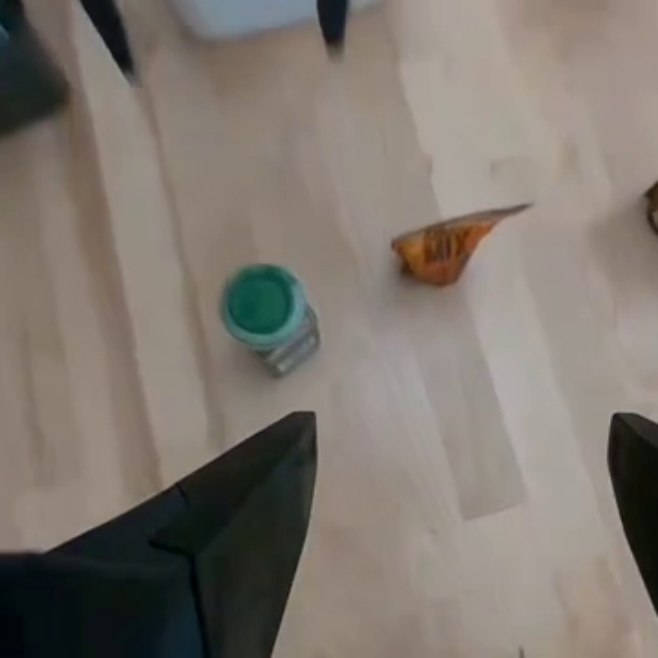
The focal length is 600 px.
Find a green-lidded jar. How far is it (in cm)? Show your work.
Position in the image: (267, 313)
Endpoints: (244, 343), (302, 285)
Apparent size = √((302 − 244)² + (343 − 285)²) = 82 px
Physical size ≈ 4.3 cm
Depth = focal length × physical size ÷ apparent size = 600 × 4.3 ÷ 82 = 31.5 cm
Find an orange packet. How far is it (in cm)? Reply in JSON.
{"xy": [434, 249], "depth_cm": 38.6}
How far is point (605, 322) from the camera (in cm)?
44.2
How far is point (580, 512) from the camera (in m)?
0.41
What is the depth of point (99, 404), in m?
0.40
